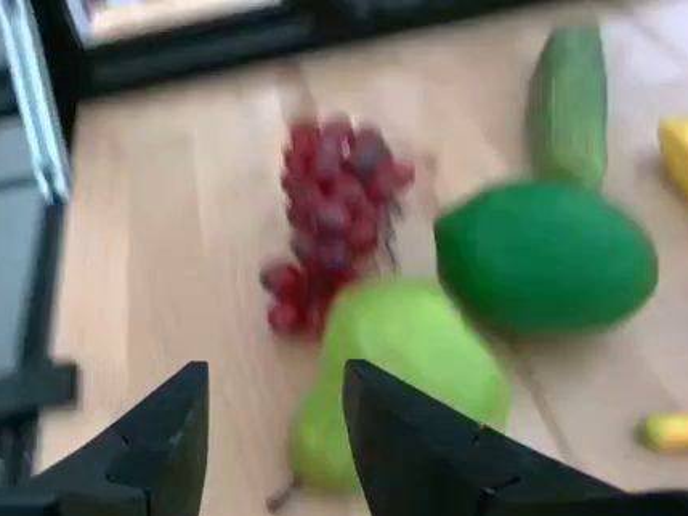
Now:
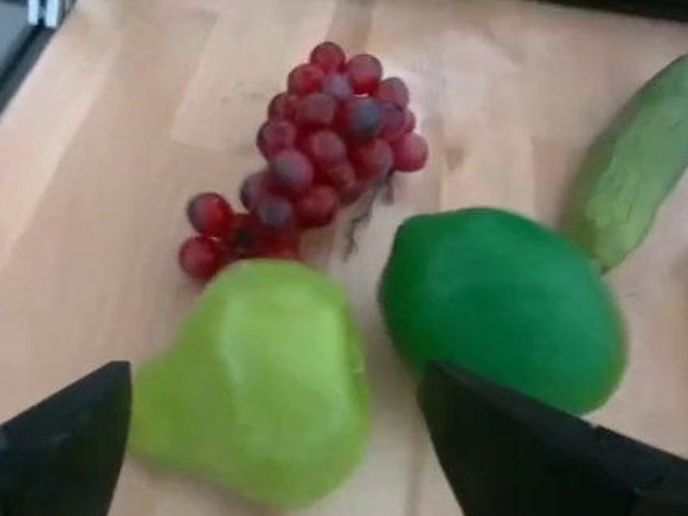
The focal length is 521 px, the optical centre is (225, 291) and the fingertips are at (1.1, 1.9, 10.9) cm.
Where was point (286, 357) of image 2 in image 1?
[412, 343]
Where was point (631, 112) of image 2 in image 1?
[544, 86]
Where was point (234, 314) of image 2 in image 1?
[367, 327]
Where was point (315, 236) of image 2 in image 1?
[369, 262]
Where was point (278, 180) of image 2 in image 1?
[327, 230]
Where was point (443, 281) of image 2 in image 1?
[491, 249]
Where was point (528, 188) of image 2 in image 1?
[496, 162]
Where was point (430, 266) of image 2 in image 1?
[477, 244]
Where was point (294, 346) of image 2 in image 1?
[416, 333]
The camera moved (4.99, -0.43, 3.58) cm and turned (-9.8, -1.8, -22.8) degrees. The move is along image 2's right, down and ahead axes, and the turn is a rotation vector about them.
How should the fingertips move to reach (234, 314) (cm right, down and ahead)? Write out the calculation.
In image 1: (367, 327)
Lens distortion: small
With the camera's turn undone = (367, 327) rotated by (9.8, 1.8, 22.8) degrees = (376, 296)
Disparity in x = 376 - 234 = 142 px
Pixels from centre = 376 - 225 = 151 px
Depth = (focal length · move right - pixels from centre · move ahead) / disparity = (521 · 4.99 - 151 · 3.58) / 142 = (2599.79 - 540.58) / 142 = 2059.21 / 142 = 14.5 cm
Right of the camera = (x - centre x) · depth / focal length = (234 - 225) · 14.5 / 521 = 0.3 cm
Down from the camera = (y - centre y) · depth / focal length = (314 - 291) · 14.5 / 521 = 0.6 cm
Offset = (right, down, depth) - fingertips = (0.3, 0.6, 14.5) - (1.1, 1.9, 10.9) = (-0.8, -1.3, 3.6) cm
Between the fingers? no
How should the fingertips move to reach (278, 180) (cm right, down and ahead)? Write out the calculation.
In image 1: (327, 230)
Lens distortion: small
With the camera's turn undone = (327, 230) rotated by (9.8, 1.8, 22.8) degrees = (381, 189)
Disparity in x = 381 - 278 = 103 px
Pixels from centre = 381 - 225 = 156 px
Depth = (focal length · move right - pixels from centre · move ahead) / disparity = (521 · 4.99 - 156 · 3.58) / 103 = (2599.79 - 558.48) / 103 = 2041.31 / 103 = 19.8 cm
Right of the camera = (x - centre x) · depth / focal length = (278 - 225) · 19.8 / 521 = 2.0 cm
Down from the camera = (y - centre y) · depth / focal length = (180 - 291) · 19.8 / 521 = -4.2 cm
Offset = (right, down, depth) - fingertips = (2.0, -4.2, 19.8) - (1.1, 1.9, 10.9) = (0.9, -6.1, 8.9) cm
Between the fingers? no
